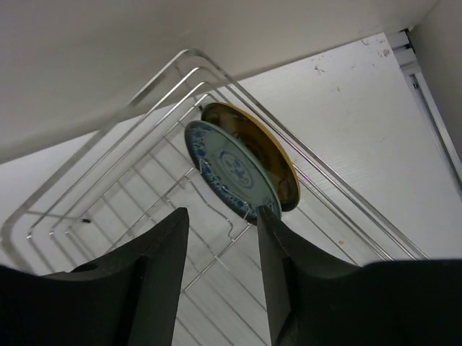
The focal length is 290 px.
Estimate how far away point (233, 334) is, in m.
0.375
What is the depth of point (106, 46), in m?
0.293
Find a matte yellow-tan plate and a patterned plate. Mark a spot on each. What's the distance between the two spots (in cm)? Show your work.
Matte yellow-tan plate: at (240, 124), depth ≈ 28.7 cm
Patterned plate: at (234, 174), depth ≈ 33.6 cm
Difference across the image ≈ 5.1 cm
Depth difference = 33.6 - 28.7 = 4.9 cm
Total distance = √(difference across the image² + depth difference²) = √(5.1² + 4.9²) = 7.1 cm
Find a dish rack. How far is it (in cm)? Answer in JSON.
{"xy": [132, 173], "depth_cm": 41.7}
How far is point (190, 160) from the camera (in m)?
0.410
